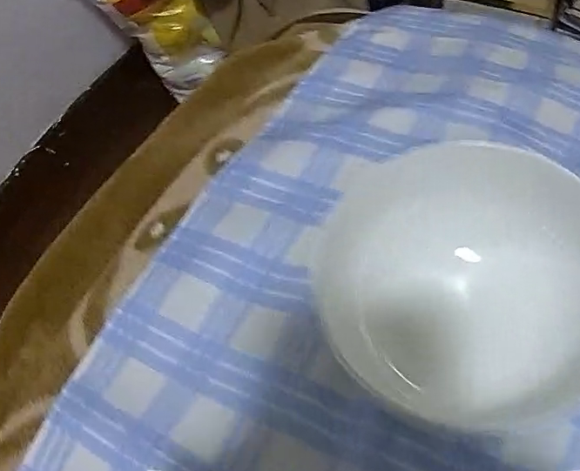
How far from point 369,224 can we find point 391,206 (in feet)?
0.046

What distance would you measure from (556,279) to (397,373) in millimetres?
92

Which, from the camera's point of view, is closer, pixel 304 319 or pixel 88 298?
pixel 304 319

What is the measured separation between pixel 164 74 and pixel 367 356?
972 mm

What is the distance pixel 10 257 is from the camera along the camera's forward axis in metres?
0.956

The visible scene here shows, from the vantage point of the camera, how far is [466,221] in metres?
0.253

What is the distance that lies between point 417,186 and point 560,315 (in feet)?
0.306

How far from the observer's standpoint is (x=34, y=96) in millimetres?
961

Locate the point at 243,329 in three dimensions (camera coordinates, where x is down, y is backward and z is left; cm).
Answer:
(4.9, -28.2, 2.5)

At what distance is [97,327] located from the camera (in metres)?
0.309

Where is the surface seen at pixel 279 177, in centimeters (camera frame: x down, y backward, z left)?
(-3.7, -34.5, 0.7)

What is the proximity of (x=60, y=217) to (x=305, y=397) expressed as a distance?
874mm

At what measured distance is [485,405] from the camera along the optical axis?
0.226 m

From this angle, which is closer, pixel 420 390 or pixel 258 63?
pixel 420 390

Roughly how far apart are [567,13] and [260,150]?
84.0 centimetres

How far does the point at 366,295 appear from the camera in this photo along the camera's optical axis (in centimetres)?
25.0

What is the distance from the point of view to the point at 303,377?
25.5 centimetres

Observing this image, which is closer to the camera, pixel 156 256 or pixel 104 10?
pixel 156 256

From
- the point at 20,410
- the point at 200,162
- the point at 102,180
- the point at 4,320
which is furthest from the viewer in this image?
the point at 102,180

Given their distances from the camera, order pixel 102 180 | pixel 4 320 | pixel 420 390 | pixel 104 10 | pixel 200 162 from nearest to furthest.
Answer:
pixel 420 390 → pixel 200 162 → pixel 4 320 → pixel 104 10 → pixel 102 180

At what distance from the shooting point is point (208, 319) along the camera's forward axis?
0.291m

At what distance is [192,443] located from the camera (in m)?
0.246

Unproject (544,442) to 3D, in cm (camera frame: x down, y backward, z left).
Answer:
(9.1, -21.0, -11.4)
